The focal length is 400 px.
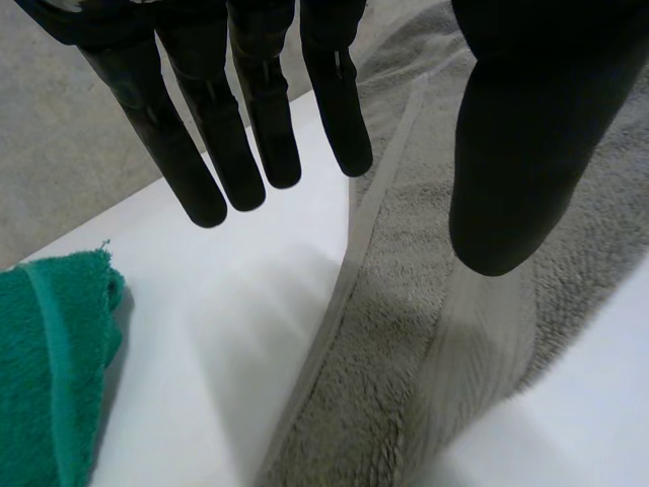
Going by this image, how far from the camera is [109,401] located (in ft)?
0.726

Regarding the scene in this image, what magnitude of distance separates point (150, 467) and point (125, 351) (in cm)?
9.5

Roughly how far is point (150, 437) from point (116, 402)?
1.75 inches

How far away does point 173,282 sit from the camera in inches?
11.91

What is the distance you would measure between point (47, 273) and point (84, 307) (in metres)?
0.037

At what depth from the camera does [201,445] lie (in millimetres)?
176

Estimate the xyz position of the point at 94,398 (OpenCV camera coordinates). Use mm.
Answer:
(-120, 79, 206)

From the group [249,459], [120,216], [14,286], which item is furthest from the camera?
[120,216]

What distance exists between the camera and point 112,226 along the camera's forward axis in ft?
1.630

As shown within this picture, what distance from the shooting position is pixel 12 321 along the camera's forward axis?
8.78 inches

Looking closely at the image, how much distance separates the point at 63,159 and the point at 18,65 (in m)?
0.123

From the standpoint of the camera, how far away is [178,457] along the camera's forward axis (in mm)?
175

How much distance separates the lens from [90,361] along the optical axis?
219mm

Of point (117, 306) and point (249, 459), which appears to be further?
point (117, 306)

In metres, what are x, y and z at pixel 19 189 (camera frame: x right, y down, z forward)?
(-0.421, -0.080, 0.544)

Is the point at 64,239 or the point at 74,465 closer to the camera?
the point at 74,465

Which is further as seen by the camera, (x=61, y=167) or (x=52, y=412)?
(x=61, y=167)

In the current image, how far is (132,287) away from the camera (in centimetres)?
32.2

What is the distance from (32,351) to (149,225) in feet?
0.777

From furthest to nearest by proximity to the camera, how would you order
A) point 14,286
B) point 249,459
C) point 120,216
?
point 120,216 → point 14,286 → point 249,459

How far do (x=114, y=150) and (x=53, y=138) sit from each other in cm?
7.5

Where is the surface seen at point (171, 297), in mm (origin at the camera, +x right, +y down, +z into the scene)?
(-111, 37, 286)

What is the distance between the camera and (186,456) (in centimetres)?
17.4
